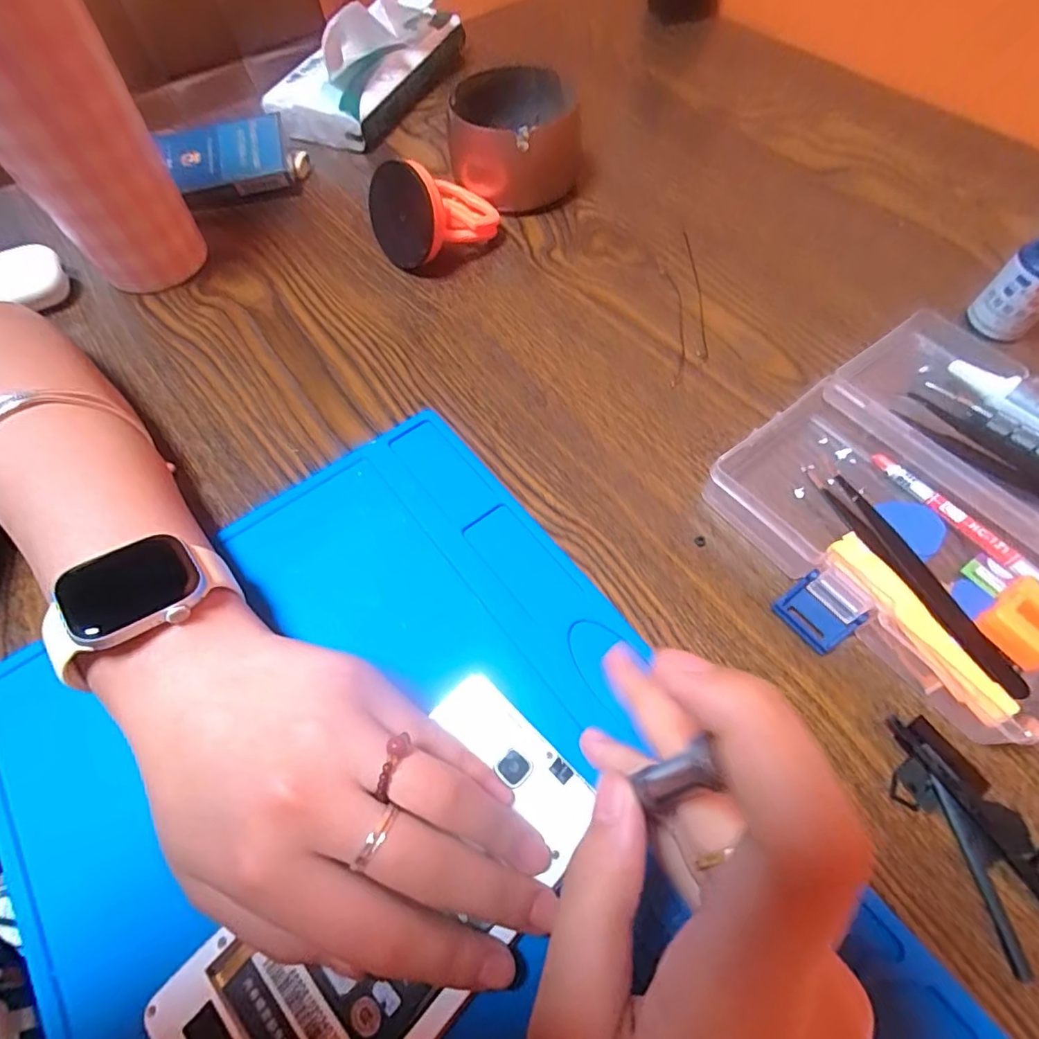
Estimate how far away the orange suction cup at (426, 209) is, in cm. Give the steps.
Opposite edges: (369, 215), (500, 215)
True size ≈ 8.0 cm
Size in pixels = 500 − 369 = 131 px
Focal length ≈ 530 px
Depth = focal length × true size / size in pixels = 530 × 8.0 / 131 = 32.4 cm
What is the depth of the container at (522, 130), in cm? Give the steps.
Opposite edges: (513, 64), (513, 214)
True size ≈ 9.9 cm
Size in pixels = 214 − 64 = 150 px
Depth = focal length × true size / size in pixels = 530 × 9.9 / 150 = 35.0 cm
